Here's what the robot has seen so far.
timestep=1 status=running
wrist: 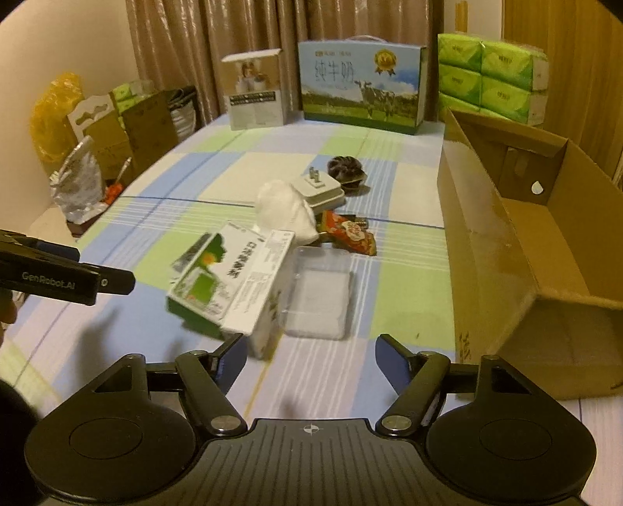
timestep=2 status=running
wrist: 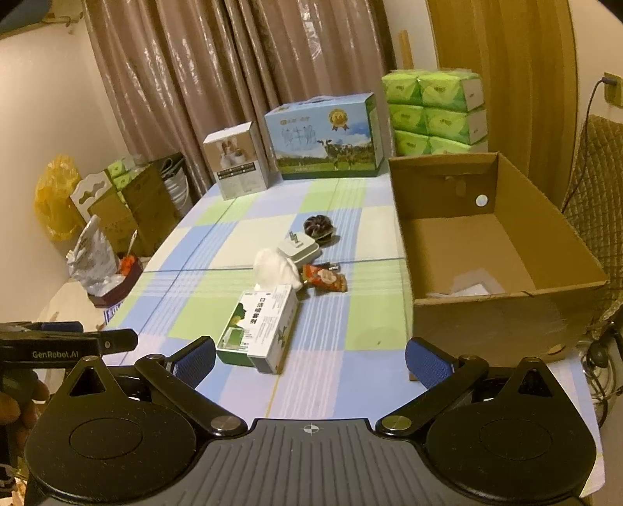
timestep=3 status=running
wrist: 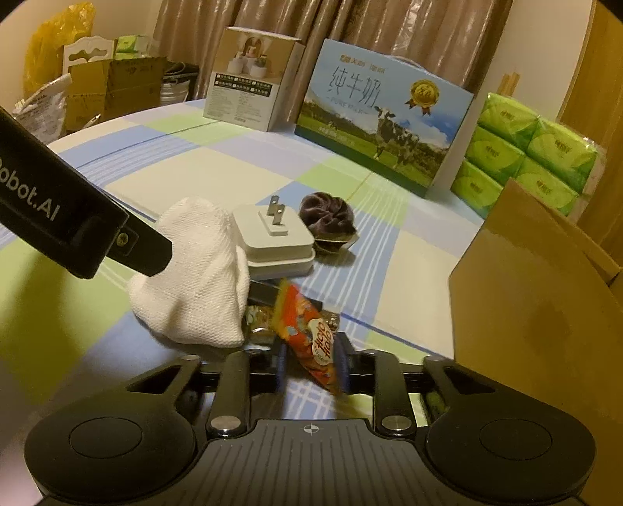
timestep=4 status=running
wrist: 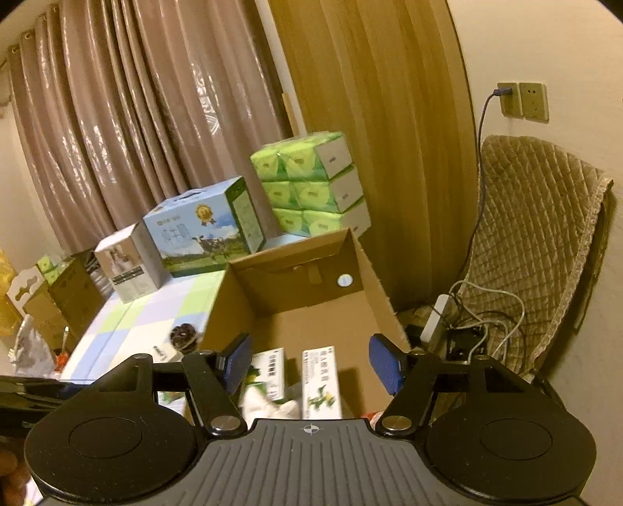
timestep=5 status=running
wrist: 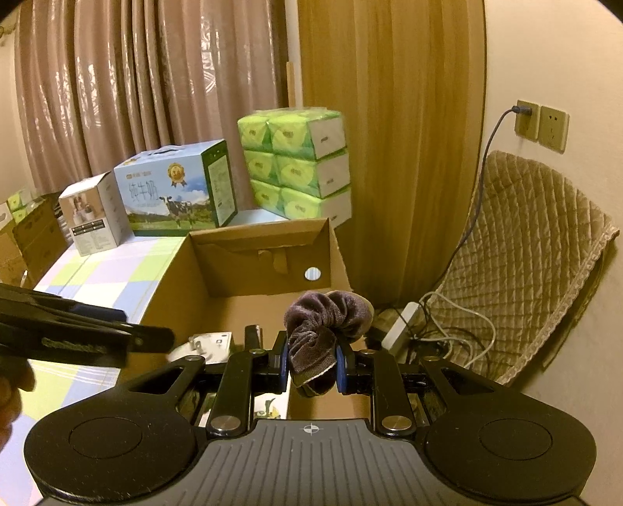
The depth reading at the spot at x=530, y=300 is 47 centimeters.
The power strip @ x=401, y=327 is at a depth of 70 centimeters.
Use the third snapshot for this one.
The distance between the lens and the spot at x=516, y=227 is 18 centimeters.
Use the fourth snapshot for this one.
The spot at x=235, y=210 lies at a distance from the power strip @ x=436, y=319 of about 58 centimeters.
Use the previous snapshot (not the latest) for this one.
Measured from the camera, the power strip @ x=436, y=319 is 71 centimeters away.
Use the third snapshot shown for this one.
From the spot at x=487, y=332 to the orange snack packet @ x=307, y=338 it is 13 centimeters.
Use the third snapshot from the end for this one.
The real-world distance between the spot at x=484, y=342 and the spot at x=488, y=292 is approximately 4 centimeters.
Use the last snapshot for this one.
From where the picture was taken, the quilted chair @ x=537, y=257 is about 45 centimeters away.
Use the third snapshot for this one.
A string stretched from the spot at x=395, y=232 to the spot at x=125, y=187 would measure 30 centimeters.
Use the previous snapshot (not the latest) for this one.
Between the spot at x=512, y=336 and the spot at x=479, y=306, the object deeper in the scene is the spot at x=479, y=306.
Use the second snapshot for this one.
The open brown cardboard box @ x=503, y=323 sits 21 centimeters from the camera.
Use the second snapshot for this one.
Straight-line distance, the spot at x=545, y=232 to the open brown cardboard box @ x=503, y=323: 19 centimeters.
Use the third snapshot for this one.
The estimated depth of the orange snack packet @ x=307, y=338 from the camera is 13 centimeters.
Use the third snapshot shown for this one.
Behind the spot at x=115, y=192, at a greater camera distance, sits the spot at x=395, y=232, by 10 centimeters.
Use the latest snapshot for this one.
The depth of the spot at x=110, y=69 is 98 centimeters.
